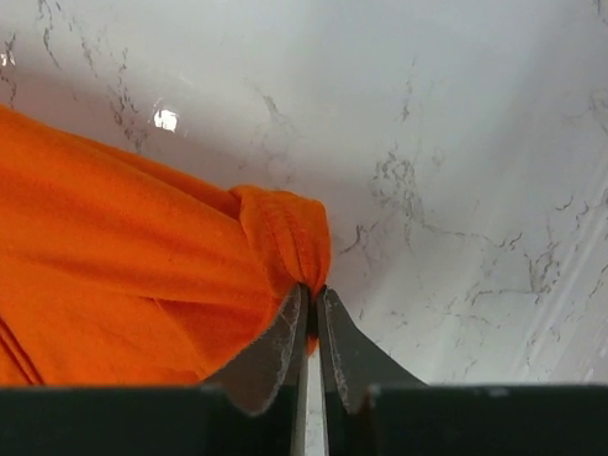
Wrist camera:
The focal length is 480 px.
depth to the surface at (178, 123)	18.8 cm
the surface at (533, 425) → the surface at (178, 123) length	17.7 cm
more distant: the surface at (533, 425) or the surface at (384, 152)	The surface at (384, 152)
